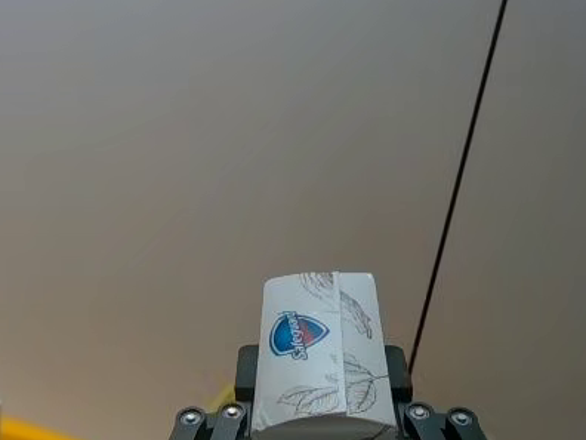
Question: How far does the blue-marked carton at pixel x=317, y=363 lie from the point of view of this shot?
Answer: 144 mm or so.

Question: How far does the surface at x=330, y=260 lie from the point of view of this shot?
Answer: 453 mm or so.

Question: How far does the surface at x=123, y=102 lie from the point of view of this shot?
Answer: 445 mm or so.

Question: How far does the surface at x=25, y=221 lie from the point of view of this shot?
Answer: 463 mm or so.

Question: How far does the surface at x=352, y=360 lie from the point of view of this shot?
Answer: 145 mm or so.

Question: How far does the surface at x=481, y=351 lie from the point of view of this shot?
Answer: 455 mm or so.

